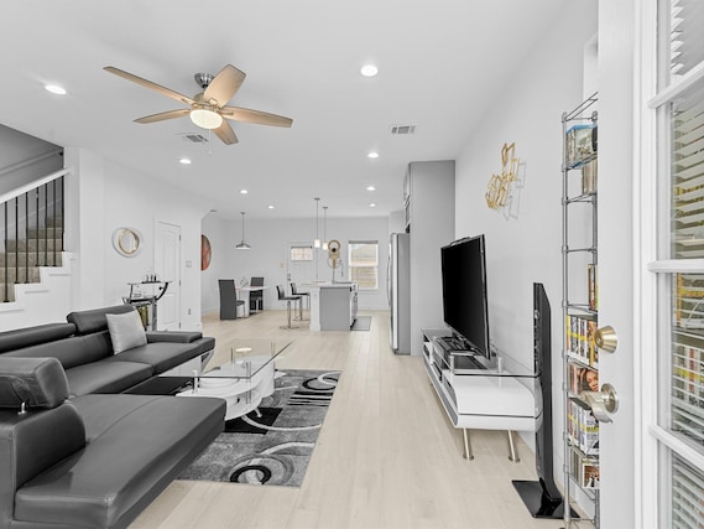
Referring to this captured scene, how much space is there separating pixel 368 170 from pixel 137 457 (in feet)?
16.2

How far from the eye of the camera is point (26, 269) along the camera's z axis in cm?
423

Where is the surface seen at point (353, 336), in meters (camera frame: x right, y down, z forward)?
(0.02, 1.30, 6.70)

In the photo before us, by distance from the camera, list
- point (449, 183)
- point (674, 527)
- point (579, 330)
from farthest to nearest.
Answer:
point (449, 183)
point (579, 330)
point (674, 527)

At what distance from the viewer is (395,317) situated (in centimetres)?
542

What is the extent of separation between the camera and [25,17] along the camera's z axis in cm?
223

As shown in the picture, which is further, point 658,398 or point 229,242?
point 229,242

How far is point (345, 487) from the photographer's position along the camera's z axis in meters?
2.07

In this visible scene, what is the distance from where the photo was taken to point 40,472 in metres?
1.30

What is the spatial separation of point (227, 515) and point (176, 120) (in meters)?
3.62

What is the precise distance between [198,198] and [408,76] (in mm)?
5931

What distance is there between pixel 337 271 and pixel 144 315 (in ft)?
19.7

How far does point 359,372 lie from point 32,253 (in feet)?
14.9

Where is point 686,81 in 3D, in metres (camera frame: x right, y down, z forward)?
(0.57, -0.32, 0.64)

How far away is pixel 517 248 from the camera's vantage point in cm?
276

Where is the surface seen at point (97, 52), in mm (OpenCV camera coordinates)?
(-1791, -1486, 2584)

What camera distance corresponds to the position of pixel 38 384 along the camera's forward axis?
4.31 feet

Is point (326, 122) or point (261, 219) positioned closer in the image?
point (326, 122)

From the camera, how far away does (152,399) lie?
2092 mm

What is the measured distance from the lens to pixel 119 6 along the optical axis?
214cm

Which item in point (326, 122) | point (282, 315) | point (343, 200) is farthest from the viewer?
point (282, 315)

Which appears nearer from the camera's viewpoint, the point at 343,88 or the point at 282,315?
the point at 343,88

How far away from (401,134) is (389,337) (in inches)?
143
